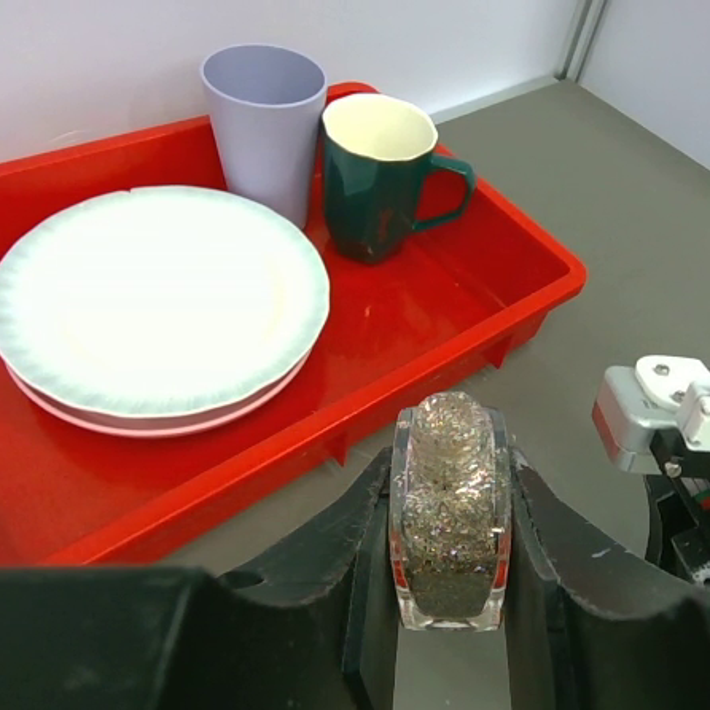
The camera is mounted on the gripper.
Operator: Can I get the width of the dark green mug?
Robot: 9.5 cm.
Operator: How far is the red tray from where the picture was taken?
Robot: 35.8 cm.
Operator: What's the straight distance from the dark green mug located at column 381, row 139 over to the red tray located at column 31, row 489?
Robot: 33.3 cm.
